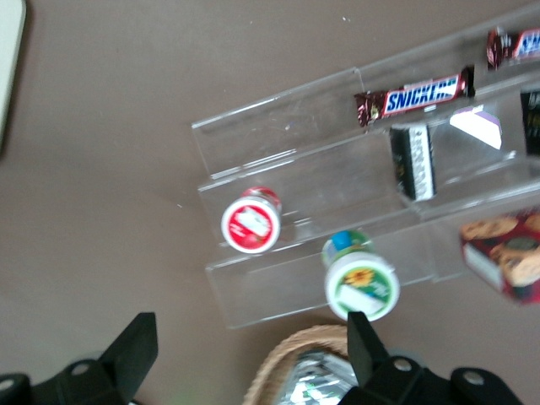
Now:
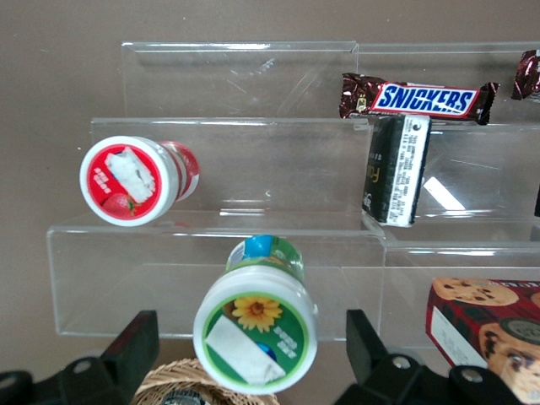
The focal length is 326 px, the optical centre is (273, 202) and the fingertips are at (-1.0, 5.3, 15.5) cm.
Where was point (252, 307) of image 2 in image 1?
[356, 276]
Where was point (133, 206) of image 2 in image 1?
[259, 239]
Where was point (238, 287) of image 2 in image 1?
[345, 268]
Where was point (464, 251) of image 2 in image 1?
[478, 202]
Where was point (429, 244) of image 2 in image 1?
[451, 204]
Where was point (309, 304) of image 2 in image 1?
[387, 265]
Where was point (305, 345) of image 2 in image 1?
[390, 287]
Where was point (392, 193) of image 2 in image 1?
[415, 180]
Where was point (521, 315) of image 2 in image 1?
[517, 235]
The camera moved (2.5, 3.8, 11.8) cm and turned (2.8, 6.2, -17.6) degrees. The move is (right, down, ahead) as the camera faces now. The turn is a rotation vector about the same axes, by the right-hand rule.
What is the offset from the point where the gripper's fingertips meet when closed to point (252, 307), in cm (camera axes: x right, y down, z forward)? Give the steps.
Same point in image 1: (356, 276)
Lens distortion: too large to triangulate
Estimated depth ≈ 13.6 cm
Right of the camera = (x - centre x) × depth / focal length = (252 - 273) × 13.6 / 326 = -0.9 cm
Down from the camera = (y - centre y) × depth / focal length = (307 - 202) × 13.6 / 326 = 4.4 cm
Offset = (right, down, depth) - fingertips = (-0.9, 4.4, 13.6) - (-1.0, 5.3, 15.5) = (0.1, -0.9, -1.9) cm
Between the fingers? maybe
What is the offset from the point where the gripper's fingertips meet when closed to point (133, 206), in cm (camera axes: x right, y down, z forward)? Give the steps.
Same point in image 1: (259, 239)
Lens distortion: small
Corrected for the turn = (259, 239) rotated by (-2.8, -6.2, 17.6) degrees = (210, 244)
Shift in x = 210 - 133 = 77 px
Pixels from centre = 210 - 273 = -63 px
Depth = (focal length × move right - pixels from centre × move ahead) / shift = (326 × 2.5 - (-63) × 11.8) / 77 = (815 - (-743.4)) / 77 = 1558.4 / 77 = 20.2 cm
Right of the camera = (x - centre x) × depth / focal length = (133 - 273) × 20.2 / 326 = -8.7 cm
Down from the camera = (y - centre y) × depth / focal length = (206 - 202) × 20.2 / 326 = 0.2 cm
Offset = (right, down, depth) - fingertips = (-8.7, 0.2, 20.2) - (-1.0, 5.3, 15.5) = (-7.7, -5.1, 4.7) cm
Between the fingers? no
